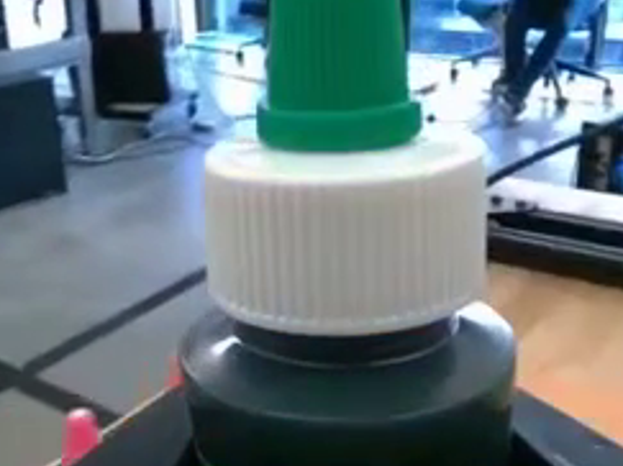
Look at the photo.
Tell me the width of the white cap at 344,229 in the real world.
1.5 cm
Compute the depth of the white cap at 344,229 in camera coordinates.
6.8 cm
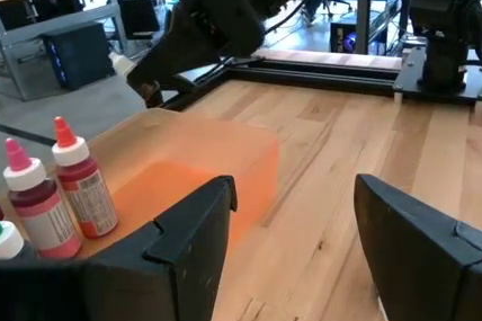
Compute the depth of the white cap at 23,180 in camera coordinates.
27.7 cm
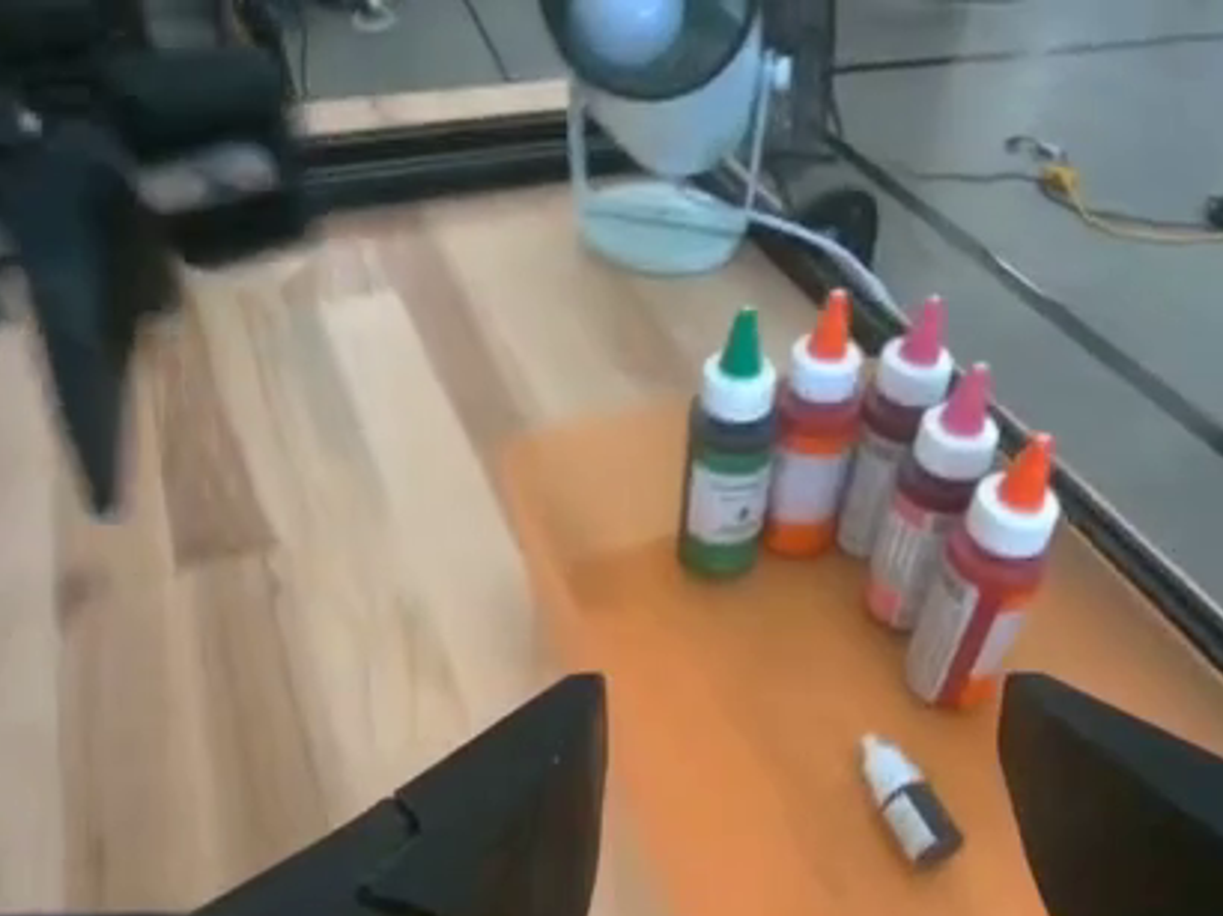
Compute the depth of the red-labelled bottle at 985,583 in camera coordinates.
32.3 cm
